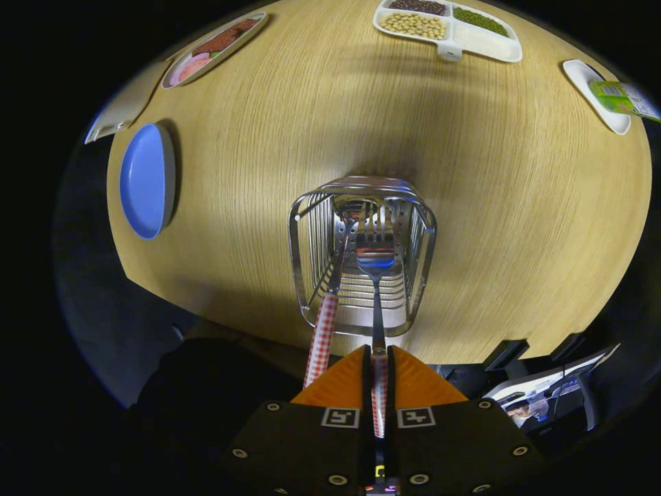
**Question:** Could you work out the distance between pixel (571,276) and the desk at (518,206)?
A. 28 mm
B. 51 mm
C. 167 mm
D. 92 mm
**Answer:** C.

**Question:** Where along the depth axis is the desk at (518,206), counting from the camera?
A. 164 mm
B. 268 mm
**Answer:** A.

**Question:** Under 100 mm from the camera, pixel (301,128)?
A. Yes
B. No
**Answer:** B.

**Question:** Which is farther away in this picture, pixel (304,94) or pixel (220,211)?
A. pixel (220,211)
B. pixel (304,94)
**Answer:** A.

